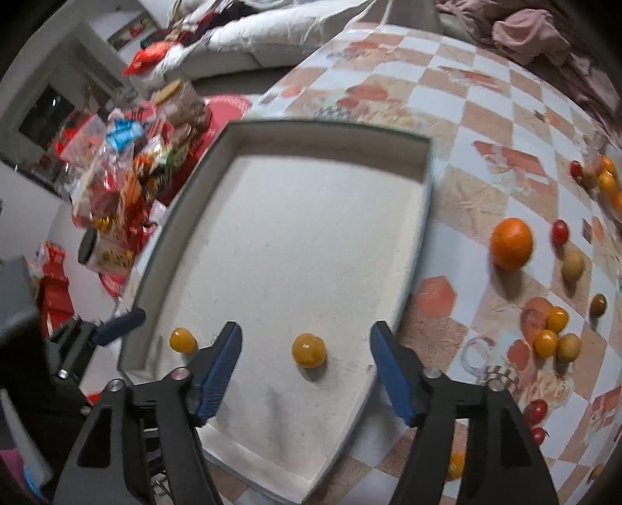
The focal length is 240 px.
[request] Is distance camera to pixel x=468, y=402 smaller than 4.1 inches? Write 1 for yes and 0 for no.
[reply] 1
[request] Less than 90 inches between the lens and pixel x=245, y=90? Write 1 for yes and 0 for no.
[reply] 1
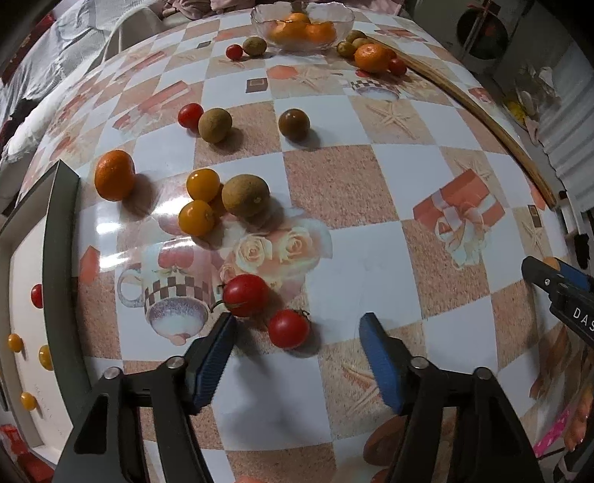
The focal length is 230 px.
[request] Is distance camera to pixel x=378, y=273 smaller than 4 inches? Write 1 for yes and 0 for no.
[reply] 0
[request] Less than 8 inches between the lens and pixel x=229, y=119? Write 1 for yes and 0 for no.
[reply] 1
